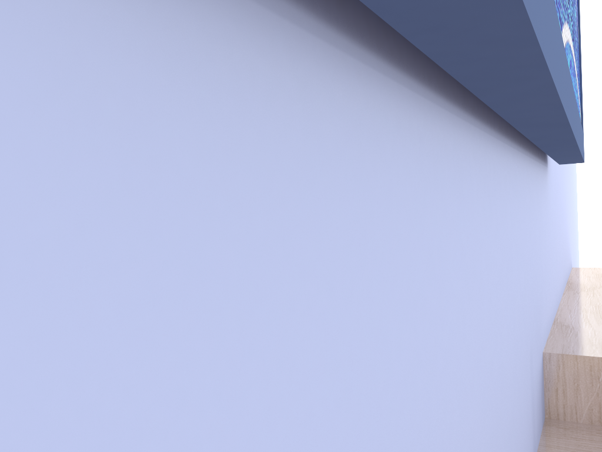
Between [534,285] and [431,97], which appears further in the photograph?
[534,285]

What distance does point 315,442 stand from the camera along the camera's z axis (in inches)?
7.7

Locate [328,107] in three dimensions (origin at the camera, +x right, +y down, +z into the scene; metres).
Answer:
(0.01, -0.05, 0.21)

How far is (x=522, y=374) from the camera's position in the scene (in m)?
0.71

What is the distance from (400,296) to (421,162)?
0.30 feet

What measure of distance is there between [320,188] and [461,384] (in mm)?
263

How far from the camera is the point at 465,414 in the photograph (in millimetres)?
408

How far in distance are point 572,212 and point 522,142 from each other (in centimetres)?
167

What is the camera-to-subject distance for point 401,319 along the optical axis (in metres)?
0.28

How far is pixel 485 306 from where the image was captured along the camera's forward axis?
49 cm

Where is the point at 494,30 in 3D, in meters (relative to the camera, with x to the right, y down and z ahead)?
(0.08, -0.08, 0.22)

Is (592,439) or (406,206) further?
(592,439)

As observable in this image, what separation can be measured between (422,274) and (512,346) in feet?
1.26

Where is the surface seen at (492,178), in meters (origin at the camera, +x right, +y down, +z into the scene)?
(0.20, -0.05, 0.54)

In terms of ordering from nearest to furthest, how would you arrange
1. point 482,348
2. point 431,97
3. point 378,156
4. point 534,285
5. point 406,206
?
point 378,156 → point 406,206 → point 431,97 → point 482,348 → point 534,285

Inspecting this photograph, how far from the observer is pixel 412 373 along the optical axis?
296 millimetres

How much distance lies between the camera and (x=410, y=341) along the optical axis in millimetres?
294

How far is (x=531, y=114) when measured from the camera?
17.6 inches

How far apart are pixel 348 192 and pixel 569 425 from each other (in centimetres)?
91

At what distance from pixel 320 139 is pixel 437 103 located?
18cm

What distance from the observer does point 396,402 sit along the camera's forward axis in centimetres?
27

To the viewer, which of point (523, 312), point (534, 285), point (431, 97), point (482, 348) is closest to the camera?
point (431, 97)

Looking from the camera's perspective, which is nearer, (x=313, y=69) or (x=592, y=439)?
(x=313, y=69)
